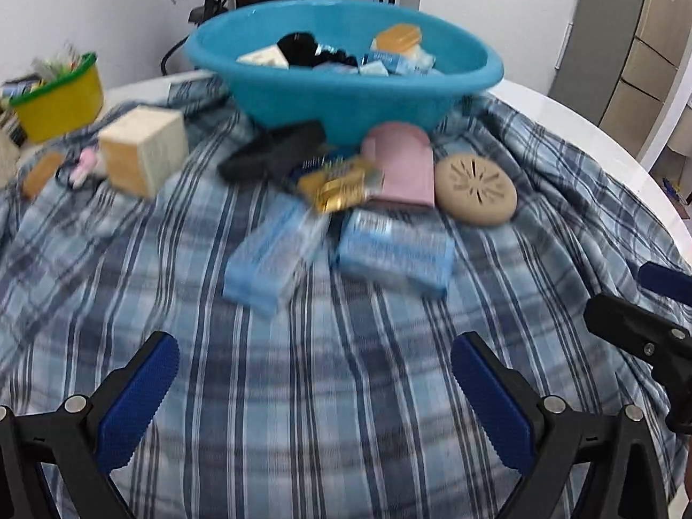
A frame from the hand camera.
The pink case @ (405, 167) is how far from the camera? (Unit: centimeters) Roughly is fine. 25 cm
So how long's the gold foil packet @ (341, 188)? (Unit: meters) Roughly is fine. 0.06 m
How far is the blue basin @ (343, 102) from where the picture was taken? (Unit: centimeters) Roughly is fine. 23 cm
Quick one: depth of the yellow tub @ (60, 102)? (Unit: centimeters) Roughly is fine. 31 cm
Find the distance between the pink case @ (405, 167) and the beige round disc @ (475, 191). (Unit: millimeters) 68 mm
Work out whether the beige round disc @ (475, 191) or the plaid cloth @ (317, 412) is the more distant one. The beige round disc
